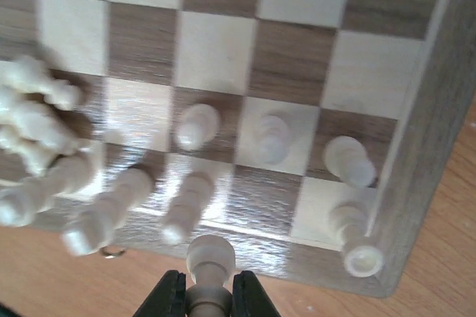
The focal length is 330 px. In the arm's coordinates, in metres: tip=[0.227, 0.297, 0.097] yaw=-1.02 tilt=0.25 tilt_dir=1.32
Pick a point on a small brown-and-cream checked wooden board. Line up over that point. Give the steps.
Small brown-and-cream checked wooden board: pixel (316, 47)
Where the gripper would land: (211, 283)
Offset right in the image ≈ 0.031 m
Offset up in the image ≈ 0.066 m
Image right, in the arm's axes = (cos(yaw), sin(yaw)) = (cos(-1.02), sin(-1.02)) = (0.523, -0.852)
Image up, in the arm's axes = (-sin(yaw), cos(yaw)) = (0.852, 0.523)
Move = offset right × image right + offset up × image up = 0.031 × (0.523, -0.852) + 0.066 × (0.852, 0.523) = (0.072, 0.008) m
Target = tip + move = (0.227, 0.297) + (0.072, 0.008) = (0.299, 0.305) m
Distance to move = √(0.072² + 0.008²) = 0.072 m
Lined up before moving (within 0.02 m)? 0.072 ≥ 0.02, so no
